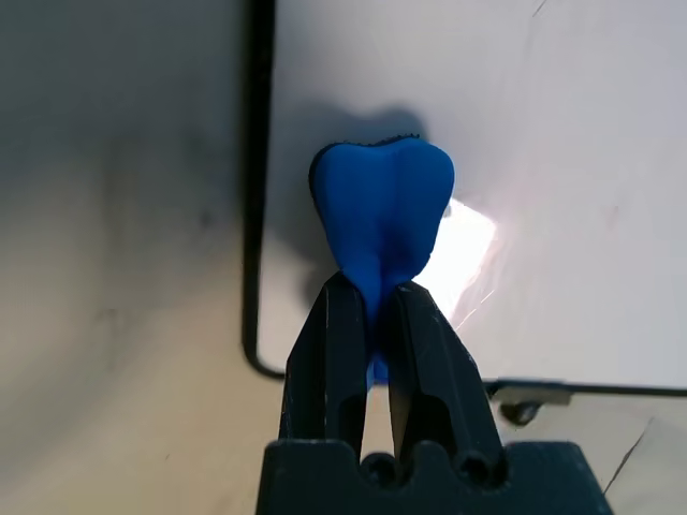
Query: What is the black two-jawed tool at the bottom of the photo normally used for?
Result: Gripping and holding objects
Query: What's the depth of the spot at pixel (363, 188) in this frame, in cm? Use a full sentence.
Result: The distance from the camera to the spot at pixel (363, 188) comes out to 10.6 centimeters.
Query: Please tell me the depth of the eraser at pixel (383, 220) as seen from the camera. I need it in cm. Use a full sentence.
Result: The distance from the camera to the eraser at pixel (383, 220) is 10.8 centimeters.
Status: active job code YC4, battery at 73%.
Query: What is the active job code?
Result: The active job code is YC4.
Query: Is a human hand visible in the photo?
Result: No, there is no human hand in view.
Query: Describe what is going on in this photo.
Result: A black two-fingered gripper is pinching a soft-looking blue object with a dark edge. Beneath it is a smooth white panel with a black border, lying over a pale, marked surface. A bright patch of light reflects off the panel beside the blue object.
